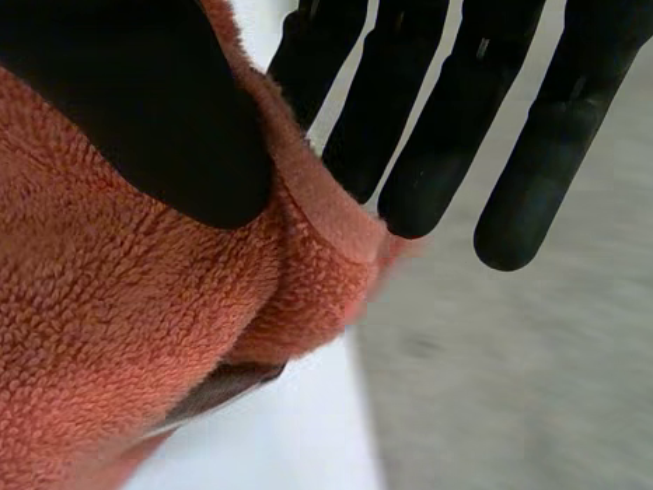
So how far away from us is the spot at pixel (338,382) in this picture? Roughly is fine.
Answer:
20 inches
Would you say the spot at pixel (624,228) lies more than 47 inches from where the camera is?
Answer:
no
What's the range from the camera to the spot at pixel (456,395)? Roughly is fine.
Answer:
20 inches
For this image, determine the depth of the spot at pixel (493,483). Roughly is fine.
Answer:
19 inches
